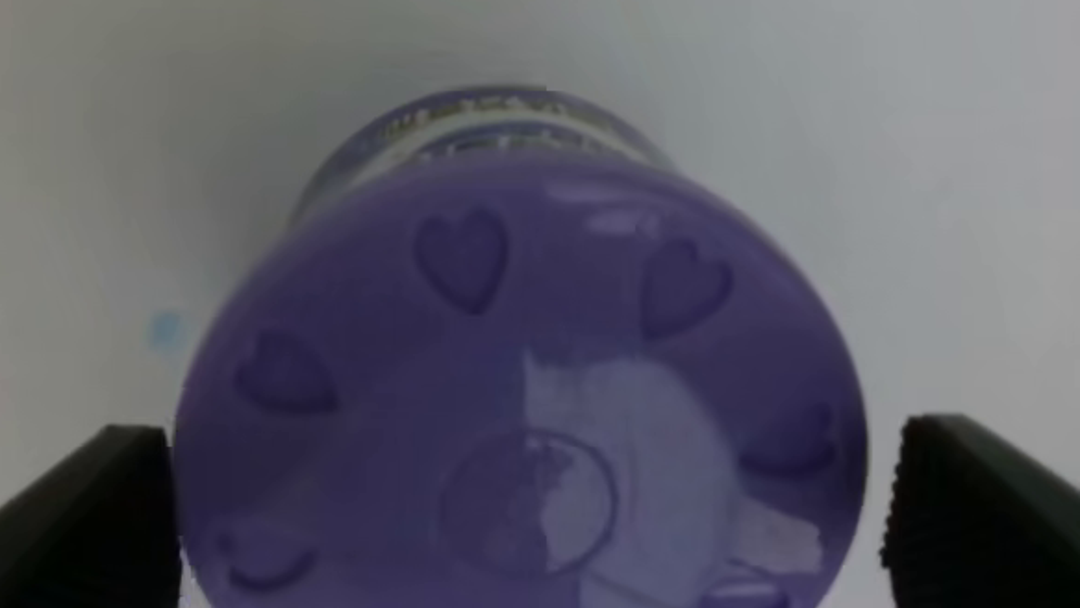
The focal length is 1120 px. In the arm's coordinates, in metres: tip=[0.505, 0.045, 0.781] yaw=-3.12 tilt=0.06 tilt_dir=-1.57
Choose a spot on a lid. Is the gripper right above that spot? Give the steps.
Lid: pixel (523, 534)
Spot straight below the gripper: (526, 460)
Gap right in the image ≈ -0.001 m
Gap up in the image ≈ -0.001 m
Image right, in the arm's axes = (cos(yaw), sin(yaw)) = (cos(-3.12), sin(-3.12)) = (-1.000, -0.022)
Image up, in the arm's axes = (-sin(yaw), cos(yaw)) = (0.022, -1.000)
Move = gap right * image right + gap up * image up = -0.001 * (-1.000, -0.022) + (-0.001) * (0.022, -1.000) = (0.001, 0.001) m
New position = tip + move = (0.505, 0.045) + (0.001, 0.001) = (0.506, 0.046) m
Length of the move = sqrt(0.001^2 + 0.001^2) = 0.001 m
Lined up (within 0.02 m)? 0.001 < 0.02, so yes
